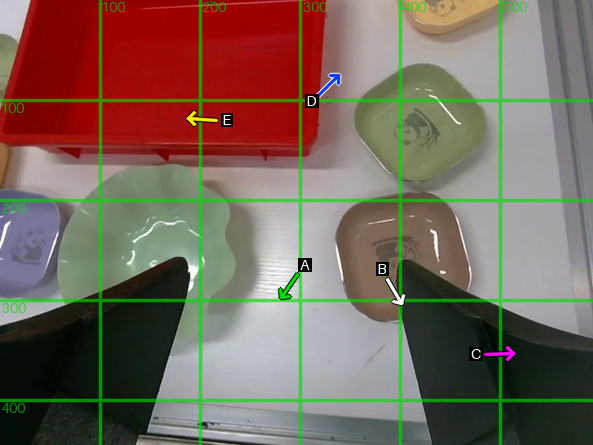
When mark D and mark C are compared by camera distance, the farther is mark D.
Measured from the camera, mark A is 459 millimeters away.
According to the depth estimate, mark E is 532 millimeters from the camera.
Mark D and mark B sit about 446 millimeters from each other.
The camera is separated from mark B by 142 millimeters.
